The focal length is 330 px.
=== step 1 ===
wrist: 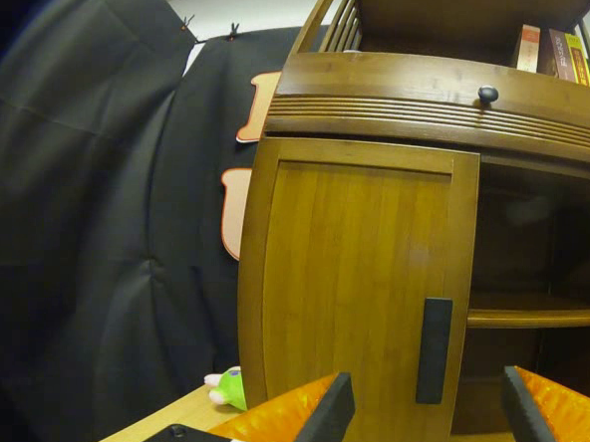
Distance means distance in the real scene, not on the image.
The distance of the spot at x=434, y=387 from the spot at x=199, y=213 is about nine hundred thirty-four millimetres.
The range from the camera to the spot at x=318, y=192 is three hundred eighty-one millimetres.
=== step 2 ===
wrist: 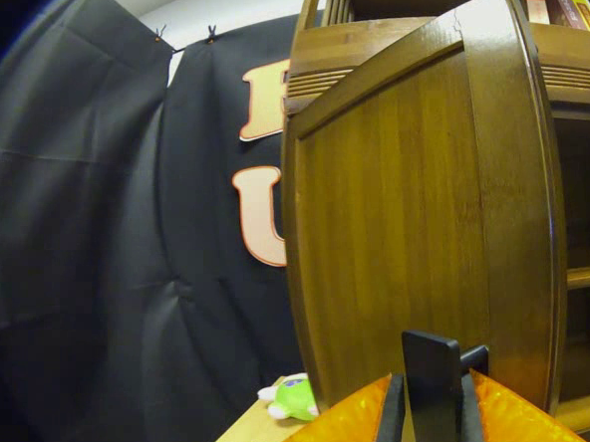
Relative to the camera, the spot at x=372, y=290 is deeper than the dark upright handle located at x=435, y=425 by one hundred thirty-one millimetres.
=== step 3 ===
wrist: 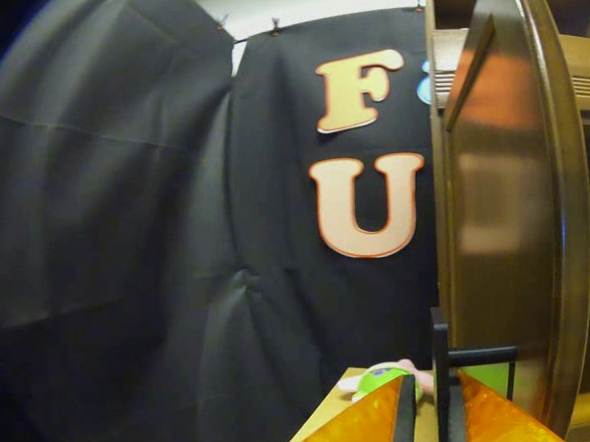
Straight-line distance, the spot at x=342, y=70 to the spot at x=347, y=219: five hundred thirty-four millimetres.
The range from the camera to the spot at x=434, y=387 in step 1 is two hundred ninety-two millimetres.
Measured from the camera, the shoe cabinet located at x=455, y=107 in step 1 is three hundred forty-three millimetres away.
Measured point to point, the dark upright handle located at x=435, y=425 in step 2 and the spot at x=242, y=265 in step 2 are nine hundred millimetres apart.
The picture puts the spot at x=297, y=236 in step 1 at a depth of three hundred eighty-three millimetres.
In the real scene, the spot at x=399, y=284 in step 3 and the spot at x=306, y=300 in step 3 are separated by three hundred seven millimetres, point to point.
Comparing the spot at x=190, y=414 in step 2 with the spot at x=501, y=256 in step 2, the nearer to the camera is the spot at x=501, y=256 in step 2.
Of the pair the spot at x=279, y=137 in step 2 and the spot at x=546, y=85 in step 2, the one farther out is the spot at x=279, y=137 in step 2.
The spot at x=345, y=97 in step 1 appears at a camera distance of three hundred ninety-two millimetres.
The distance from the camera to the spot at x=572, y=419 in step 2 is two hundred forty-two millimetres.
